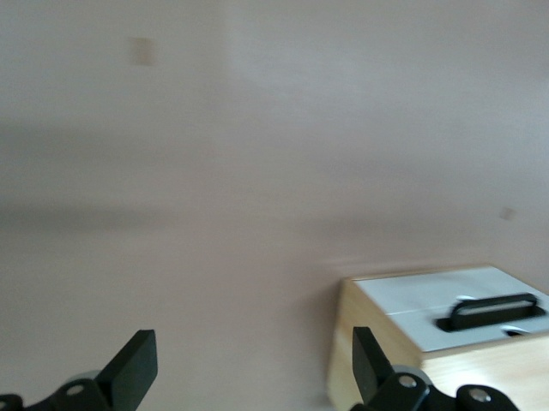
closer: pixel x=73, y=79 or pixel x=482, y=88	Pixel x=73, y=79.
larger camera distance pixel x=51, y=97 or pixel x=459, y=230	Pixel x=459, y=230.
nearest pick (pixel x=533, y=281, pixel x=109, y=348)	Pixel x=109, y=348.
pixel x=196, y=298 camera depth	51 cm.
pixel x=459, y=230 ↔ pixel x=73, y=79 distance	66 cm.
